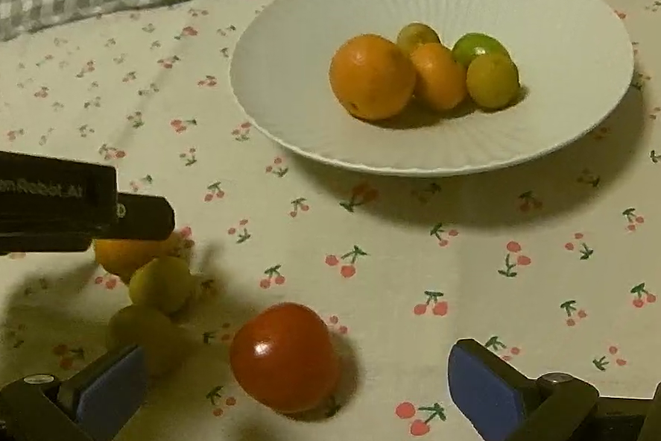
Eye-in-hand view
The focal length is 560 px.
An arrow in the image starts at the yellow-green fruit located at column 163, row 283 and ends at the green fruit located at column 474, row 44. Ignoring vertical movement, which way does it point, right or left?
right
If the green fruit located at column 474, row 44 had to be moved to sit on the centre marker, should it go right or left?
left
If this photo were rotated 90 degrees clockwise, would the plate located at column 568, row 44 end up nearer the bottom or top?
bottom
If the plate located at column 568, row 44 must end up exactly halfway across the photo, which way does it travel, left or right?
left
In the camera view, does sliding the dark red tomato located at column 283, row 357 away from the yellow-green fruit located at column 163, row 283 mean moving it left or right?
right
